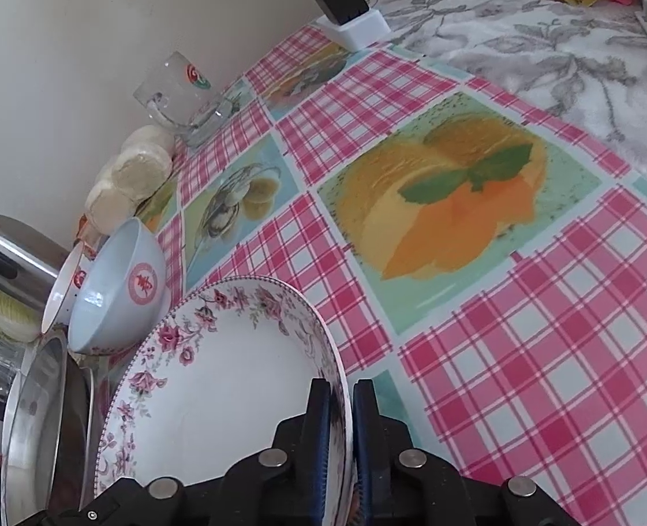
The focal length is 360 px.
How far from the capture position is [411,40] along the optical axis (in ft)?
0.879

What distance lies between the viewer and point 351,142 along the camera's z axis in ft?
0.744

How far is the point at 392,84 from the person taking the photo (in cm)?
24.2

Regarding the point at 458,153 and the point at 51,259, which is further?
the point at 51,259

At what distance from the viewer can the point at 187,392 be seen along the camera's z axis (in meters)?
0.178

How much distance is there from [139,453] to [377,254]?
0.178 meters

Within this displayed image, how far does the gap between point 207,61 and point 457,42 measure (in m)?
0.463

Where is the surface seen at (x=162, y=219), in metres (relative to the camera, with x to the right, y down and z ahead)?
(-0.174, -0.050, 0.356)

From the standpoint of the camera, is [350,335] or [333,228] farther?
[333,228]

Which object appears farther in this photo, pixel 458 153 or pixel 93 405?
pixel 93 405

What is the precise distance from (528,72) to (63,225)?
0.802 metres

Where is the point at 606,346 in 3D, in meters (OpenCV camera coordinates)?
(0.093, 0.025, 0.087)

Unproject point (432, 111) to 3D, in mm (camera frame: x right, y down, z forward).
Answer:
(66, -95, 199)

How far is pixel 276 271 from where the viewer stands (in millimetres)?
202

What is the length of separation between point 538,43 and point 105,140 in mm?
666

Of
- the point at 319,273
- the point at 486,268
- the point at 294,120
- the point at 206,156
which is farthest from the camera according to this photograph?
the point at 206,156

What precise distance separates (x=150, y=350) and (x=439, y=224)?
6.88 inches

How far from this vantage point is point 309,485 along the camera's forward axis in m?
0.067

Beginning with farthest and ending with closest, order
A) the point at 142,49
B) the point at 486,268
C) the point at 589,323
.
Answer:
the point at 142,49 > the point at 486,268 > the point at 589,323

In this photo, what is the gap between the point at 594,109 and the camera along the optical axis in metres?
0.132

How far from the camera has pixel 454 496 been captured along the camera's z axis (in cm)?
5.8

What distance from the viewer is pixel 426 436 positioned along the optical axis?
4.29 inches

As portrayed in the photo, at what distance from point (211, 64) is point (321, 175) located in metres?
0.468
